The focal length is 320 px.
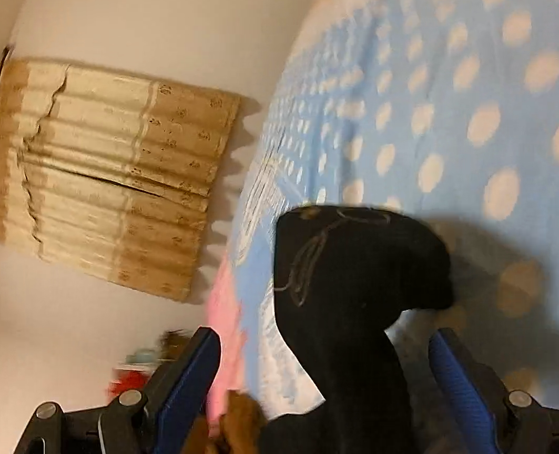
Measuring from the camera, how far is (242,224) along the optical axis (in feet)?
3.465

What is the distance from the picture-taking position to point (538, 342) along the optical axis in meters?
0.109

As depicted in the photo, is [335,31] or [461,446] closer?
[461,446]

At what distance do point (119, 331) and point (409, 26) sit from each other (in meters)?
2.656

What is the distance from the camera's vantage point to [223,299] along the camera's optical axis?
106.6 centimetres

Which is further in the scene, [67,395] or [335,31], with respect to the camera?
[67,395]

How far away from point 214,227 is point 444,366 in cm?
209.2

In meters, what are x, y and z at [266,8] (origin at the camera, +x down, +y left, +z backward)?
(-1.330, 0.122, -1.645)

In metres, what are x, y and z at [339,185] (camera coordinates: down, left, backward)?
(-0.050, -0.072, -0.382)

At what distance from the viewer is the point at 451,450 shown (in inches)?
5.24

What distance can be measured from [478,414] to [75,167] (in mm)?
2259

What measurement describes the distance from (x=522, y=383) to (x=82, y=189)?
7.466 ft

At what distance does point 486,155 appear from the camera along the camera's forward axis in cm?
17.1

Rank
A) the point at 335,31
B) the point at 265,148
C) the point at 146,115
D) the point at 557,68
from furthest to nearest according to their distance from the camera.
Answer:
the point at 146,115, the point at 265,148, the point at 335,31, the point at 557,68

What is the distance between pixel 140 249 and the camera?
204.1 cm

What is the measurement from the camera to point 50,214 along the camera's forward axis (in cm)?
185.9

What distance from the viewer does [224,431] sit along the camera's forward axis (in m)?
0.484

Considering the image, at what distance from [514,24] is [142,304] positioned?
8.221 feet

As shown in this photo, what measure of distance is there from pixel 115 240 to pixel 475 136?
2.206m

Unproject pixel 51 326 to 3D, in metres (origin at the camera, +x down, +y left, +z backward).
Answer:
(0.795, 1.994, -2.162)

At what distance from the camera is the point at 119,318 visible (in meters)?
2.227

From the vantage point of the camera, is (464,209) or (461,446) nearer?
(461,446)

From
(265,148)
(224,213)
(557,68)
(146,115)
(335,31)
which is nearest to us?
(557,68)
